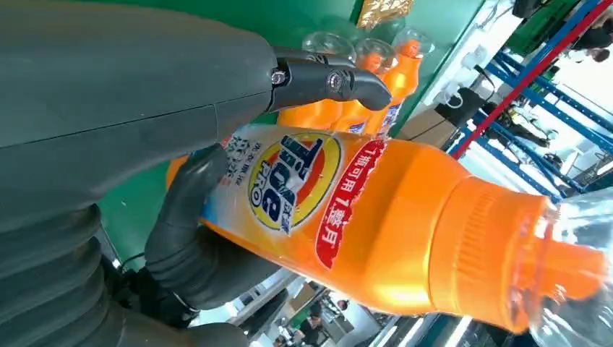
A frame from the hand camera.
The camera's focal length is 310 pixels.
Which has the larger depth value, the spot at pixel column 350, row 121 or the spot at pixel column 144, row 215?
spot at pixel column 350, row 121
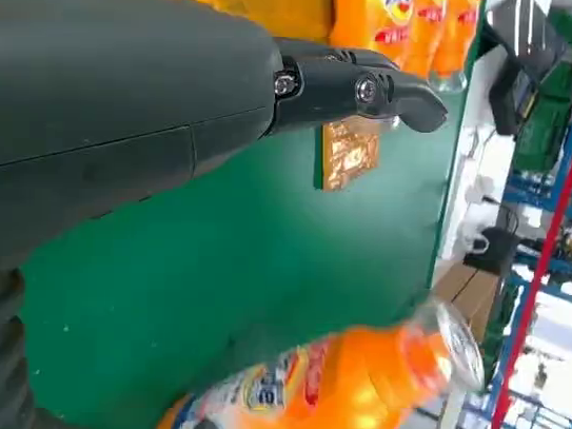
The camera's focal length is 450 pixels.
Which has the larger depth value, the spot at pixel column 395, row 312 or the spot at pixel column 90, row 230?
spot at pixel column 395, row 312
